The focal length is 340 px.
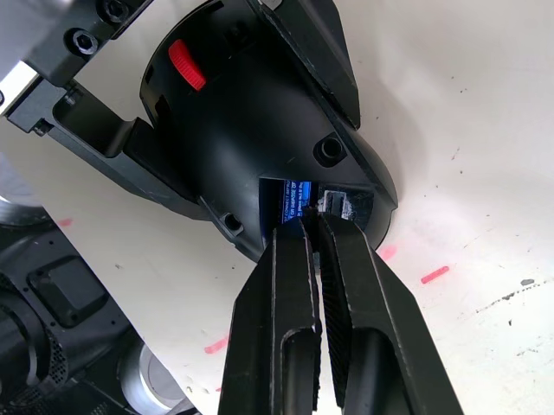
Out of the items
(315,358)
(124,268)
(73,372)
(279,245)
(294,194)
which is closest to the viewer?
(315,358)

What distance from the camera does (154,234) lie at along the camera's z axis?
0.507 ft

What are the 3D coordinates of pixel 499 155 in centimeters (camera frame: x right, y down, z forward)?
(7.7, -1.7, 11.6)

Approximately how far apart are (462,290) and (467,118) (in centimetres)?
6.4

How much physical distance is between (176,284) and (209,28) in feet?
0.357

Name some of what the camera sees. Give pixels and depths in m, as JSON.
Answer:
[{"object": "red wheel", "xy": [186, 65], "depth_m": 0.107}, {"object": "battery", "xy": [285, 200], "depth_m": 0.111}]

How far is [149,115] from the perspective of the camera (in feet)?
0.406

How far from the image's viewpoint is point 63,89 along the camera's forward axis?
8.7 centimetres

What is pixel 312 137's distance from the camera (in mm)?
100

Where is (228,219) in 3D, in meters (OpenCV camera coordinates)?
(-0.017, 0.005, 0.116)

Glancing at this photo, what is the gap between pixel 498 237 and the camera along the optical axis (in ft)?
0.400

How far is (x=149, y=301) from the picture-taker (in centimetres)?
16.4

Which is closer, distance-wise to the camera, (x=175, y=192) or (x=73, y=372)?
(x=175, y=192)

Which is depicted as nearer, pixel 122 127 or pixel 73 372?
pixel 122 127

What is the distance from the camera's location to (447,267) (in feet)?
0.420

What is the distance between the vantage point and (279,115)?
101mm

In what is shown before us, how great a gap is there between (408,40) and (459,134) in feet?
0.120
